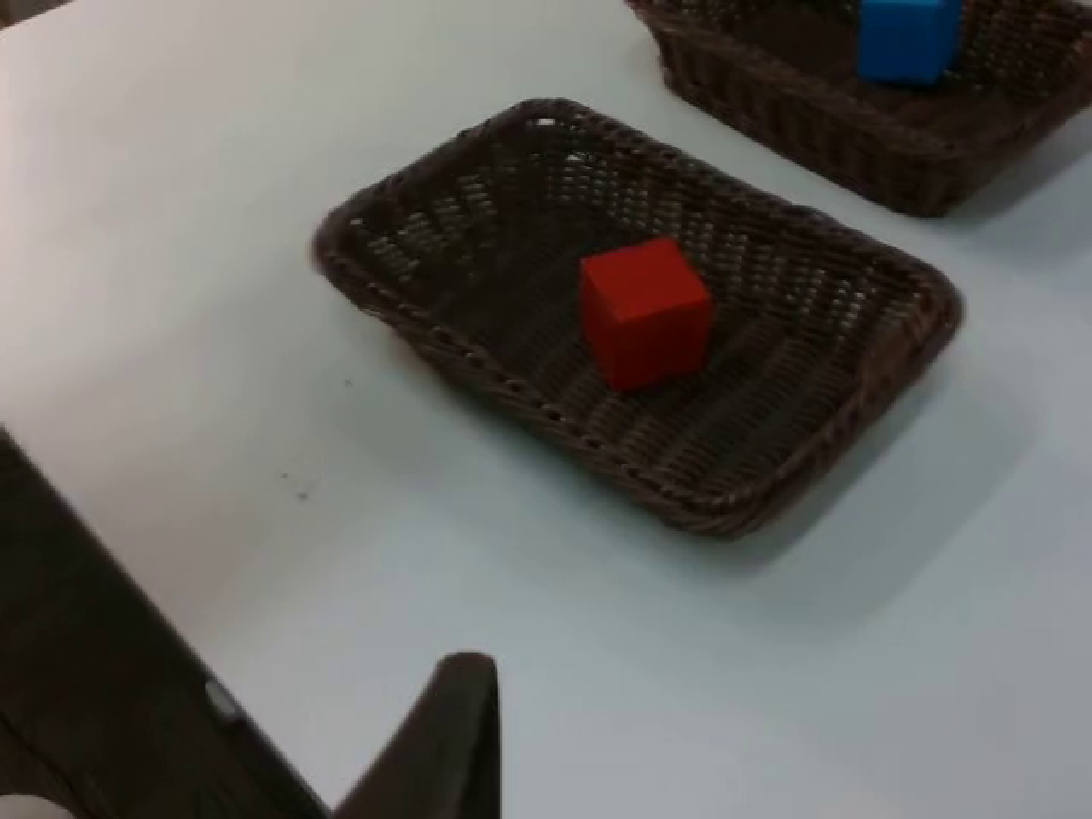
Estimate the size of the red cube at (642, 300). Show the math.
Actual span ≈ 6.9 cm
Opposite edges: (628, 246), (664, 379)
Span in pixels = √((664 − 628)² + (379 − 246)²) = 138 px
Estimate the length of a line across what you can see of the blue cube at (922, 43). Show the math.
Actual span ≈ 6.0 cm
Opposite edges: (859, 43), (958, 43)
Span in pixels = 958 − 859 = 99 px
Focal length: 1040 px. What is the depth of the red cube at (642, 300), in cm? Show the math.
Distance = focal length × actual span ÷ span in pixels = 1040 × 6.9 ÷ 138 = 52.0 cm
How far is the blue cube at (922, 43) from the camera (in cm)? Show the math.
Distance = focal length × actual span ÷ span in pixels = 1040 × 6.0 ÷ 99 = 63.0 cm
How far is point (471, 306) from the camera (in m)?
0.57
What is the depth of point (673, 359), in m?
0.52
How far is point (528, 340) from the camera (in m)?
0.55
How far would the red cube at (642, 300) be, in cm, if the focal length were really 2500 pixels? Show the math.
Distance = focal length × actual span ÷ span in pixels = 2500 × 6.9 ÷ 138 = 125.0 cm
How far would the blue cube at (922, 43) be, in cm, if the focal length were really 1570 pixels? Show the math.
Distance = focal length × actual span ÷ span in pixels = 1570 × 6.0 ÷ 99 = 95.2 cm
